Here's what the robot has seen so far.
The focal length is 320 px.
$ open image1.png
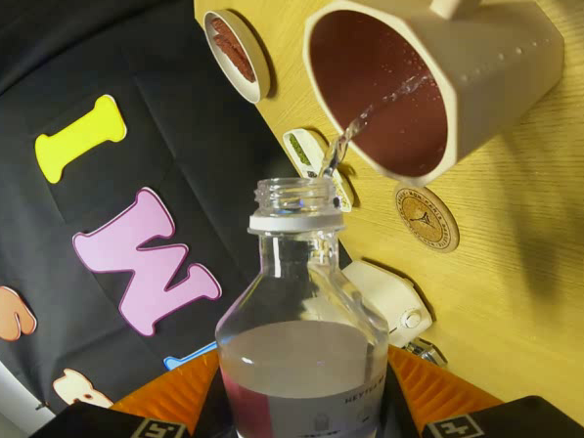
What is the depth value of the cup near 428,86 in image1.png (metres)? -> 0.175
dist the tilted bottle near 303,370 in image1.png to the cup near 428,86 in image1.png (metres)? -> 0.192
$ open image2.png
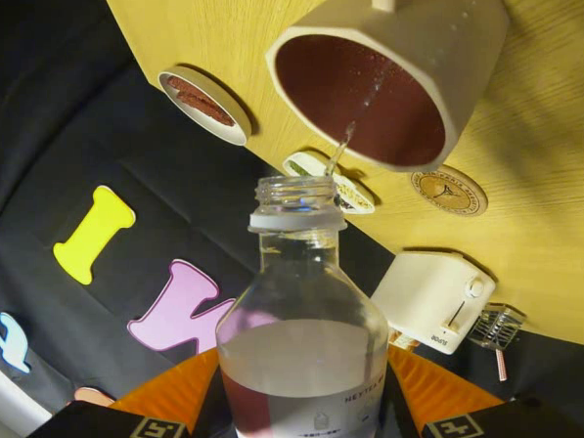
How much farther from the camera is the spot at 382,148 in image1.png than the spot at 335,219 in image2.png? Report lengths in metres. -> 0.048
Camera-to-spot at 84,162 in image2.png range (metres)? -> 0.767
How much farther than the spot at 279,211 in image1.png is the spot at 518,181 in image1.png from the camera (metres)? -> 0.089
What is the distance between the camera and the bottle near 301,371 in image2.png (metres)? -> 0.090
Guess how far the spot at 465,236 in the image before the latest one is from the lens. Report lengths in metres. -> 0.290
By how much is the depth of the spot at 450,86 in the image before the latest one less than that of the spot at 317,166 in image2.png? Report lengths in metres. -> 0.413
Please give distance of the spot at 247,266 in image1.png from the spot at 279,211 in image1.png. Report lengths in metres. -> 0.673
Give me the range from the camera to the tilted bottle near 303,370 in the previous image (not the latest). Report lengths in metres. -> 0.089
